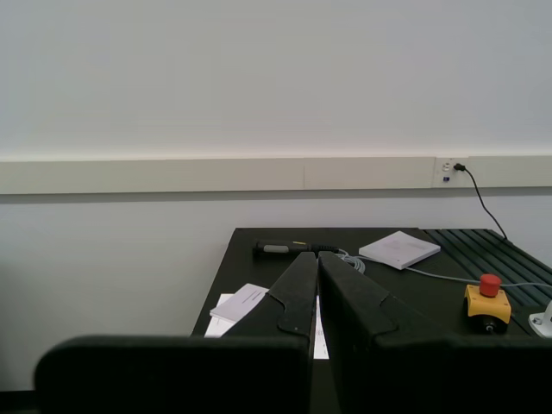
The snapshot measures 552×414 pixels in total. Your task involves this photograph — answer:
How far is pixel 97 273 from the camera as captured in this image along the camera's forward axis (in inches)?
50.10

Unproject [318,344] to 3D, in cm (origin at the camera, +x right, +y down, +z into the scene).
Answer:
(6.4, 25.5, 62.4)

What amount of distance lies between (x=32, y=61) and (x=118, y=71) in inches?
10.35

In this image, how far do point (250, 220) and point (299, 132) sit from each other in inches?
14.27

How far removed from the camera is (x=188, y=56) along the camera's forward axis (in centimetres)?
105.9

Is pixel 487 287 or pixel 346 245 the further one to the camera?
pixel 346 245

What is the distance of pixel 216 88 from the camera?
1.09m

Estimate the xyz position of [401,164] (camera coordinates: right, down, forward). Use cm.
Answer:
(40.9, -15.2, 117.6)

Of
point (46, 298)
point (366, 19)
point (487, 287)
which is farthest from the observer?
point (46, 298)

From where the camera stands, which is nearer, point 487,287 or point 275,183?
point 487,287

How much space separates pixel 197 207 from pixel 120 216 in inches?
11.03

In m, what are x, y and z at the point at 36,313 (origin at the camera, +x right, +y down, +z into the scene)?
(-0.976, 0.417, 1.311)

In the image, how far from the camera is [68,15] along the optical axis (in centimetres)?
101.0

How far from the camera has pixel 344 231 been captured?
3.923 feet

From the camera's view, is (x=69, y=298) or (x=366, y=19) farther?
(x=69, y=298)

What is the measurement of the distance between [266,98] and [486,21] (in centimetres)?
73.9

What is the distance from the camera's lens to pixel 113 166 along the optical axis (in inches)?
44.61

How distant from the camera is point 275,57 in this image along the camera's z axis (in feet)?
3.50

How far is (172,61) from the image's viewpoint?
1063 millimetres

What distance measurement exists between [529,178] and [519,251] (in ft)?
1.17

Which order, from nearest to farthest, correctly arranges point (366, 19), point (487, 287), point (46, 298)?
point (487, 287), point (366, 19), point (46, 298)

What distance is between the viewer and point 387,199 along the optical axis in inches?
48.69

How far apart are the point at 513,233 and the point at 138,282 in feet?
4.85
